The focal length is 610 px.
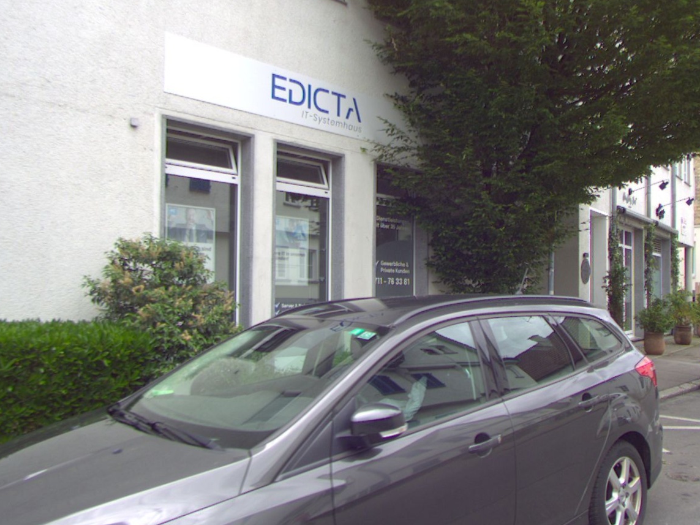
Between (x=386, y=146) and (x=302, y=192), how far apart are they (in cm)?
142

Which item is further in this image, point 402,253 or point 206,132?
point 402,253

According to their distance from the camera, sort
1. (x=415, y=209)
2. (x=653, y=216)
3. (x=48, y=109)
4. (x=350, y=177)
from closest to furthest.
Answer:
1. (x=48, y=109)
2. (x=350, y=177)
3. (x=415, y=209)
4. (x=653, y=216)

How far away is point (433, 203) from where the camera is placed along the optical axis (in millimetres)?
8983

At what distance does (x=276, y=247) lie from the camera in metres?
7.08

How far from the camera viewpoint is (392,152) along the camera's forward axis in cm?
836

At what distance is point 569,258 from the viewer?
12.0 meters

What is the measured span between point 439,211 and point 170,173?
12.2 ft

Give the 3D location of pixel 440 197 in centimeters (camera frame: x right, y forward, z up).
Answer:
(131, 886, 91)

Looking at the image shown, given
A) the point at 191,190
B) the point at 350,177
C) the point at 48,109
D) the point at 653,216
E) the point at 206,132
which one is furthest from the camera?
the point at 653,216

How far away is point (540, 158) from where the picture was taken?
25.6ft

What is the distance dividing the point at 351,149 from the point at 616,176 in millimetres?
4136

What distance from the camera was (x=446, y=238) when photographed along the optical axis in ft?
27.6

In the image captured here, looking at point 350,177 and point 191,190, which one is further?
point 191,190

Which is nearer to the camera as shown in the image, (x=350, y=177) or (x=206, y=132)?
(x=206, y=132)

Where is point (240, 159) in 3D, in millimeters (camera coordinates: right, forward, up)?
(-1284, 7127, 1151)

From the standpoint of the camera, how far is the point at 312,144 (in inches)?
298

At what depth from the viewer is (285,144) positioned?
24.2ft

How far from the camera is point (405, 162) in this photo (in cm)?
850

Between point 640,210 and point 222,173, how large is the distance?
11907 millimetres

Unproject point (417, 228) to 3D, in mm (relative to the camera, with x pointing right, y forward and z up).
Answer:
(1011, 9050, 487)

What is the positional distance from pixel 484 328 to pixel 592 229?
10.1 metres

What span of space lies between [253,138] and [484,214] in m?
3.19
